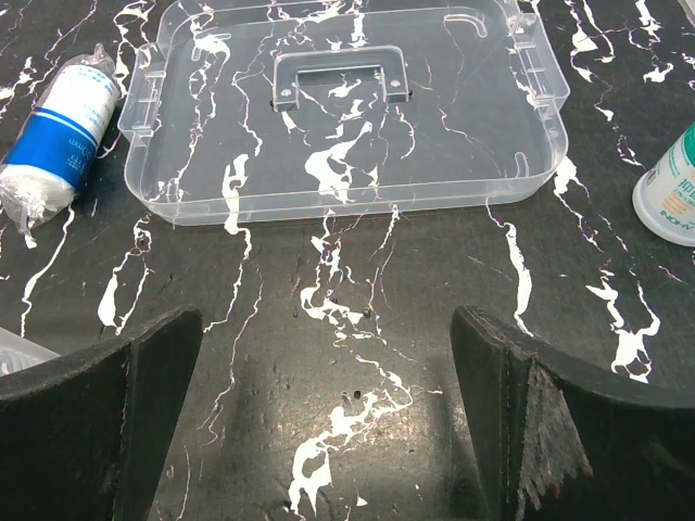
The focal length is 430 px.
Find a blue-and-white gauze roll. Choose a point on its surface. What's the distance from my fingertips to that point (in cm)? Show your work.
Where the fingertips would meet: at (325, 312), depth ~ 14.9 cm
Blue-and-white gauze roll: at (59, 137), depth ~ 22.1 cm
Forward = object depth - fingertip depth = 22.1 - 14.9 = 7.2 cm
Right of the fingertips ~ -14.3 cm
Down from the fingertips ~ -8.3 cm
Straight-line distance = sqrt(forward**2 + right**2 + down**2) = sqrt(7.2**2 + (-14.3)**2 + (-8.3)**2) = 18.0 cm
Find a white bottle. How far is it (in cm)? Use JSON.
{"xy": [673, 186], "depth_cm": 18.6}
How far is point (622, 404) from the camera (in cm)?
6.1
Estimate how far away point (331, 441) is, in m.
0.17
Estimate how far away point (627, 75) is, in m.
0.26
